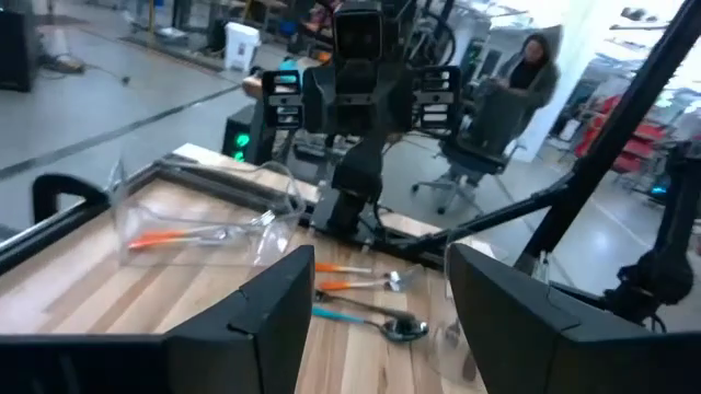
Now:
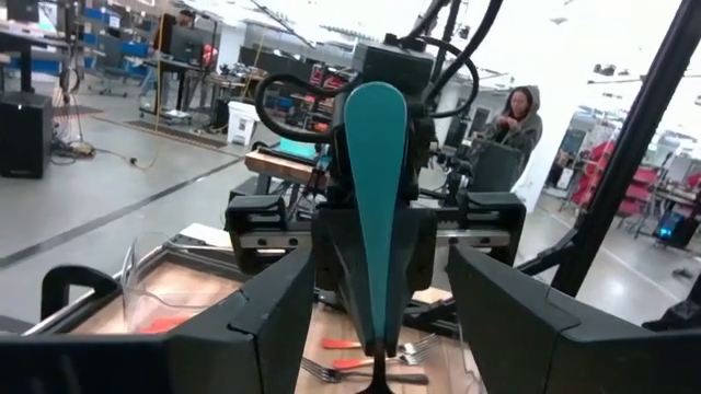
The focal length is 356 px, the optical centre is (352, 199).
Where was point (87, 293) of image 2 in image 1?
[77, 202]
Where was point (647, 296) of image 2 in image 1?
[629, 248]
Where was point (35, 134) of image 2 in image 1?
[17, 42]
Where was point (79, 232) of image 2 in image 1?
[73, 150]
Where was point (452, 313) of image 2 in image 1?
[440, 247]
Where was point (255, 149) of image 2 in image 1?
[253, 74]
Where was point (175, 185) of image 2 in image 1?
[171, 109]
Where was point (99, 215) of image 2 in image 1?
[92, 134]
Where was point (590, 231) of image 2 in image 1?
[586, 177]
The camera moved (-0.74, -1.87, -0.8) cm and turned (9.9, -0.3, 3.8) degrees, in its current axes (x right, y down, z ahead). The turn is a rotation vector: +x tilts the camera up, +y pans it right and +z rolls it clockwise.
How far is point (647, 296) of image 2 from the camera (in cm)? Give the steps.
Match in image 1: (629, 248)
Lens distortion: small
Without the rotation = (629, 248) rotated by (-9.9, 0.3, -3.8) degrees = (647, 293)
Parallax in y = 293 - 296 = -3 px, too small to triangulate
Depth ≈ 348.5 cm
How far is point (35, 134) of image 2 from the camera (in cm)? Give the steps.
Match in image 1: (17, 42)
Lens distortion: small
Without the rotation = (17, 42) rotated by (-9.9, 0.3, -3.8) degrees = (31, 132)
Parallax in x = 31 - 35 = -4 px, too small to triangulate
Depth ≈ 279.8 cm
